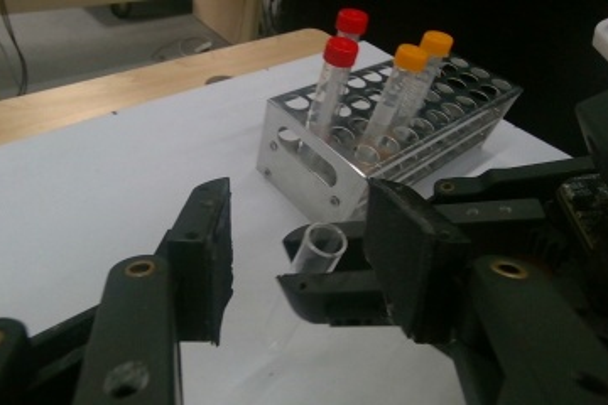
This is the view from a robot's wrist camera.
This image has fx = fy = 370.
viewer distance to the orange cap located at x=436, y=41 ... 266 millimetres
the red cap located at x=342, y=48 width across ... 20 millimetres
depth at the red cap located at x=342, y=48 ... 224 millimetres
